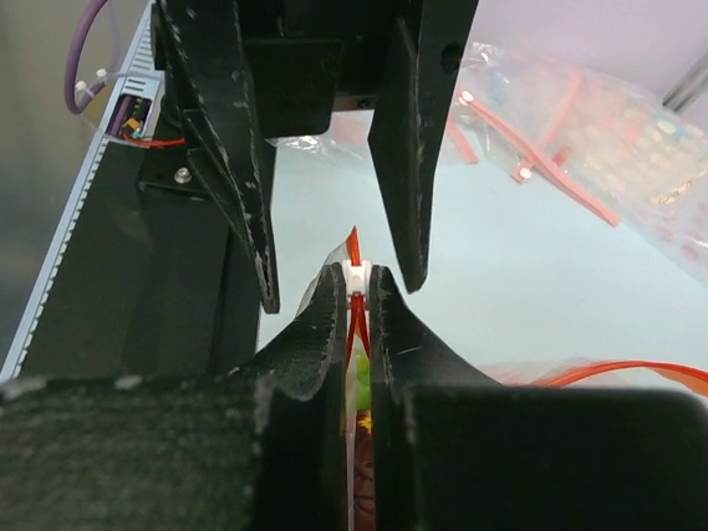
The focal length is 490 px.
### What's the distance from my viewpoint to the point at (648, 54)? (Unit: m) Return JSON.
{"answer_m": 0.769}

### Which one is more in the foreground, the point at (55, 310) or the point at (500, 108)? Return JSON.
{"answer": "point at (55, 310)"}

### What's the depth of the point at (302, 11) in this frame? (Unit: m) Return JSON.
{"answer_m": 0.163}

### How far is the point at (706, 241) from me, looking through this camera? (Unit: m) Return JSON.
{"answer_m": 0.645}

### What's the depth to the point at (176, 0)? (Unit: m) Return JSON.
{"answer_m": 0.130}

